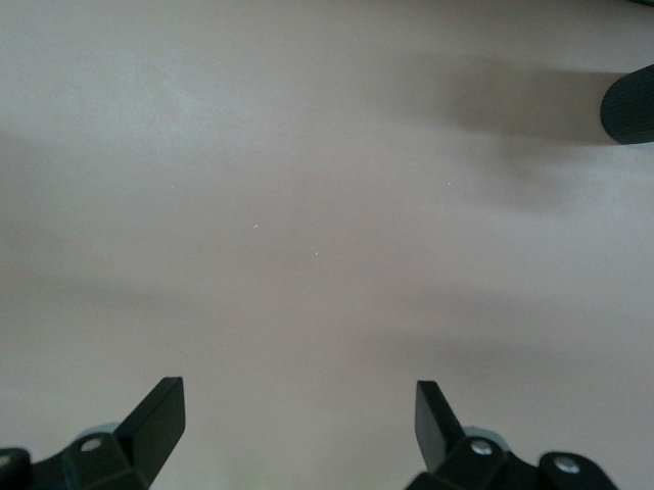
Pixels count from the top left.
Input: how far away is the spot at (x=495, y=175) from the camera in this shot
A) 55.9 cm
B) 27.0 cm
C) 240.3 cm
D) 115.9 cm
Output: A) 55.9 cm
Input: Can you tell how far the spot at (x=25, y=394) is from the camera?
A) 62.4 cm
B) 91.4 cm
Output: A) 62.4 cm
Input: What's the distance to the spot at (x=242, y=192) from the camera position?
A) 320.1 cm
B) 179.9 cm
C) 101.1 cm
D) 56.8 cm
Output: D) 56.8 cm
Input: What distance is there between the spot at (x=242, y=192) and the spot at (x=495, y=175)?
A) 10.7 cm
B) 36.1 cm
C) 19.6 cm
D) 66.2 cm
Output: B) 36.1 cm
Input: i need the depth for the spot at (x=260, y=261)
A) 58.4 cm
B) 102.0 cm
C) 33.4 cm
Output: A) 58.4 cm
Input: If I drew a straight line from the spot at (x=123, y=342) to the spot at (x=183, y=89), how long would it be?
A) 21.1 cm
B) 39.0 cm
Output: B) 39.0 cm
